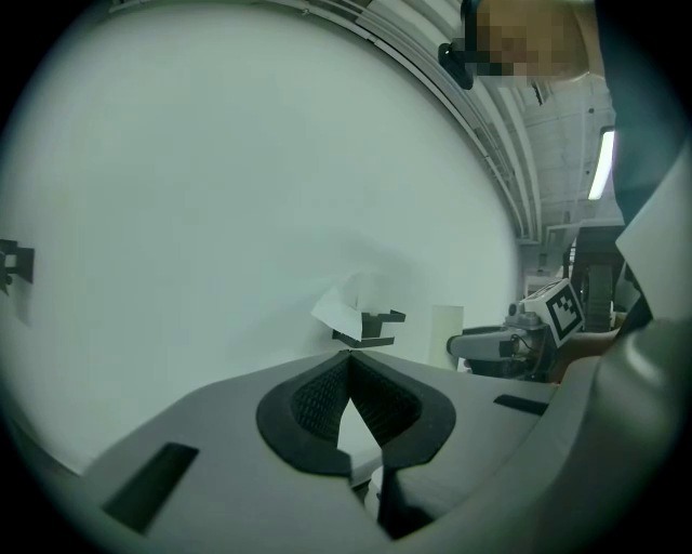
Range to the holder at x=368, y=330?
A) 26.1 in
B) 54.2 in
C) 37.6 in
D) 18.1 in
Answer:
D
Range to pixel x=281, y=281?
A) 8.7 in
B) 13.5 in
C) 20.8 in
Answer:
B
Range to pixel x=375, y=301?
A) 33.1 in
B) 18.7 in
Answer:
B
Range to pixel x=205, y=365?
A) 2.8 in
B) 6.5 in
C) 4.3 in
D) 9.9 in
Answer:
D
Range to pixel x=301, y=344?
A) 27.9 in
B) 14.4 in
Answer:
B
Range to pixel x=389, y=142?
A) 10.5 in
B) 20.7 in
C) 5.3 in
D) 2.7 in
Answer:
B
